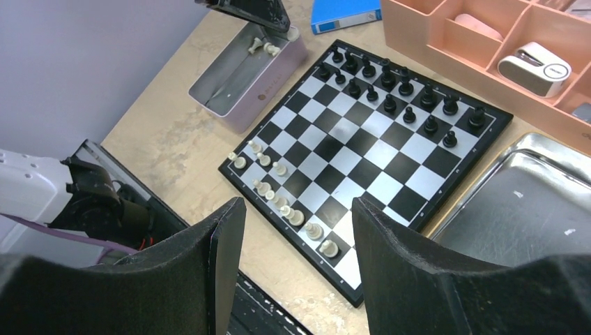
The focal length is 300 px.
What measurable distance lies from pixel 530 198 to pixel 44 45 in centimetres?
75.6

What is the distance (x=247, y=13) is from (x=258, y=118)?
0.21 meters

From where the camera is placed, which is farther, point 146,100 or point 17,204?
point 146,100

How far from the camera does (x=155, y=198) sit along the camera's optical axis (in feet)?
1.66

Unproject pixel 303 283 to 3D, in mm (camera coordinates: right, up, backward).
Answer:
(3, -134, -366)

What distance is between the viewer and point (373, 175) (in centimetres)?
37.3

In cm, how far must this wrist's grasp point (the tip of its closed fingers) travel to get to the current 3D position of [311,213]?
23.5

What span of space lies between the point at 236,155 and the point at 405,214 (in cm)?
23.9

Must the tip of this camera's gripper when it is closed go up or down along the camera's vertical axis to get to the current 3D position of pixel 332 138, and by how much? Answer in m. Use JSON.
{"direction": "up", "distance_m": 0.061}

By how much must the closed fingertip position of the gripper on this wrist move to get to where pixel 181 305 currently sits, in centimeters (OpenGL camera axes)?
(-2.7, -1.6, 7.9)

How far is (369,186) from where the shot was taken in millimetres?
369

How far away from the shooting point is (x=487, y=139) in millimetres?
342

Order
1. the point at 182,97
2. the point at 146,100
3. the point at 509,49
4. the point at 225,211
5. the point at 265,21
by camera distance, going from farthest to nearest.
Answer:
1. the point at 146,100
2. the point at 182,97
3. the point at 509,49
4. the point at 265,21
5. the point at 225,211

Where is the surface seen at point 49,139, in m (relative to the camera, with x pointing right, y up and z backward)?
(-0.494, 0.064, -0.585)

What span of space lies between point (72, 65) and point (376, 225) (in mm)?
680

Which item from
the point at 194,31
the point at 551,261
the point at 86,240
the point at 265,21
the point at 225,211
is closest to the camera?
the point at 551,261

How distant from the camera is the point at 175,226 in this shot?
46.2 cm

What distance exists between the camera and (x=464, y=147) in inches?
13.69

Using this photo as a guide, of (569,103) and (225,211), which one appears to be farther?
(569,103)

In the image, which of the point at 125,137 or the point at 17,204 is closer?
the point at 17,204

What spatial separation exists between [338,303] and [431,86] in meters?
0.28

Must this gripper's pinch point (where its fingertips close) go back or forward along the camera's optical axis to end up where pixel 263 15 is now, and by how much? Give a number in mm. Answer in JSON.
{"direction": "forward", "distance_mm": 158}

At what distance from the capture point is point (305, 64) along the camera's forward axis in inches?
20.04

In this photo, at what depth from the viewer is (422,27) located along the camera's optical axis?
37.4 centimetres

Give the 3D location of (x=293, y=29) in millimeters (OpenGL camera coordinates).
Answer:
(-12, 232, -491)

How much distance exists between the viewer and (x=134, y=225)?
1.428ft

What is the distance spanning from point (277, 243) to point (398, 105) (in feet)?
0.79
